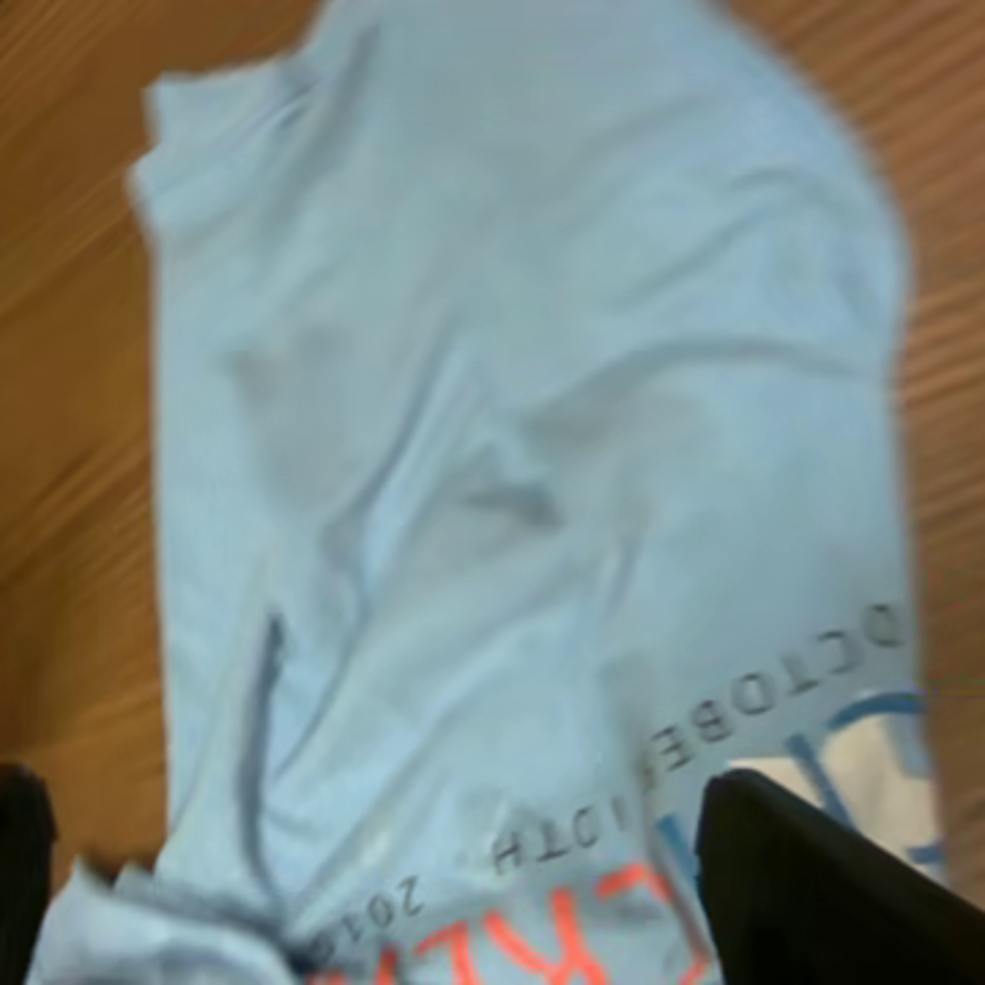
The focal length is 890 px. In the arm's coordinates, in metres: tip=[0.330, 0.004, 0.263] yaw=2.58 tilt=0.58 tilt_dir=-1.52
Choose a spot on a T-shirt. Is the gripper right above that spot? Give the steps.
T-shirt: at (523, 231)
Where the gripper would land: (622, 604)
Offset right in the picture ≈ -0.039 m
Offset up in the picture ≈ 0.153 m
Picture right, in the arm's axes = (cos(yaw), sin(yaw)) = (cos(2.58), sin(2.58)) = (-0.846, 0.533)
Picture up, in the arm's axes = (-sin(yaw), cos(yaw)) = (-0.533, -0.846)
Move = offset right * picture right + offset up * picture up = -0.039 * (-0.846, 0.533) + 0.153 * (-0.533, -0.846) = (-0.049, -0.150) m
New position = tip + move = (0.330, 0.004) + (-0.049, -0.150) = (0.281, -0.146) m
Distance to move = sqrt((-0.049)^2 + (-0.150)^2) = 0.158 m
Lined up (within 0.02 m)? 0.158 >= 0.02, so no
